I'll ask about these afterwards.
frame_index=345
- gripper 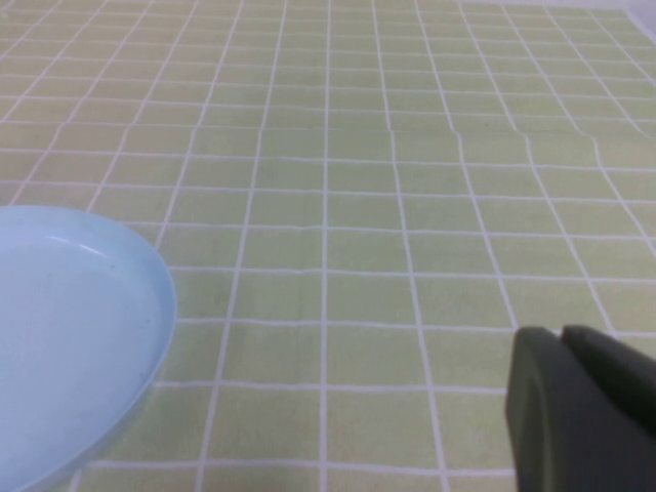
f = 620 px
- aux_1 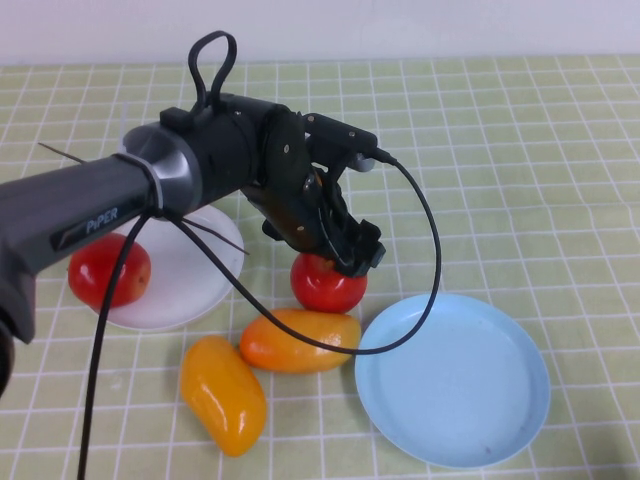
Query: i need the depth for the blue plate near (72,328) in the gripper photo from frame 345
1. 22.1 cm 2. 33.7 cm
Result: 2
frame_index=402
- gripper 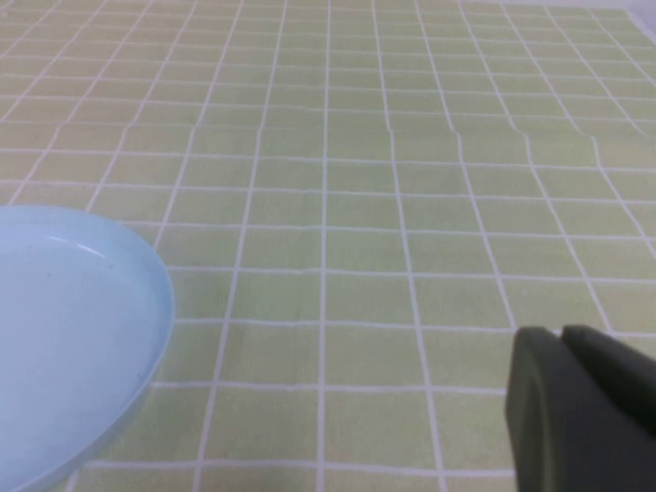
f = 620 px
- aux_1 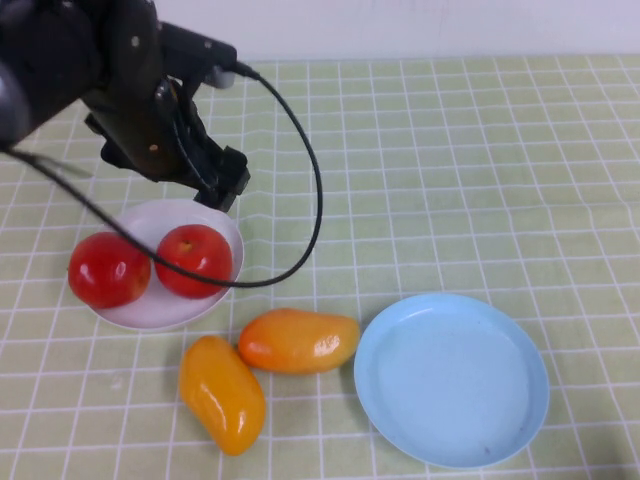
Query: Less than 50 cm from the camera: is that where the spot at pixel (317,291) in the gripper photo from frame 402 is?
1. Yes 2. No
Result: 1
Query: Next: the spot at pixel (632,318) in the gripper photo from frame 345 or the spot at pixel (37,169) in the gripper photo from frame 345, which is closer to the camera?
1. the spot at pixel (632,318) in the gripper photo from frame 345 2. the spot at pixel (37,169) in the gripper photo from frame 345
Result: 1
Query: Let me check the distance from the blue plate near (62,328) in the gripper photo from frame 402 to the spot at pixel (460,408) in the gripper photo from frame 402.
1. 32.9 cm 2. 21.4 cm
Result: 2
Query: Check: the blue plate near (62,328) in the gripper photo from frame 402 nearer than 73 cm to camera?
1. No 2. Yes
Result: 2
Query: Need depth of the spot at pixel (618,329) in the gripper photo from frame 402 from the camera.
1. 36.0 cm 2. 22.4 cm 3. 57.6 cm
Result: 1
